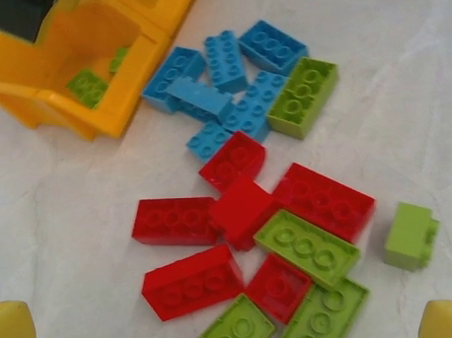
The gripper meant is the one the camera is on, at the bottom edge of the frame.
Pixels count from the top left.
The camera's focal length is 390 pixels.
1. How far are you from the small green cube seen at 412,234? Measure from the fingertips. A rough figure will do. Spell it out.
Seven inches.
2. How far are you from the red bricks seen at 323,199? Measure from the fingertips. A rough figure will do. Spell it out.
Seven inches.
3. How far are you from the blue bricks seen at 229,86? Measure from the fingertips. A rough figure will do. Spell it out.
Eleven inches.
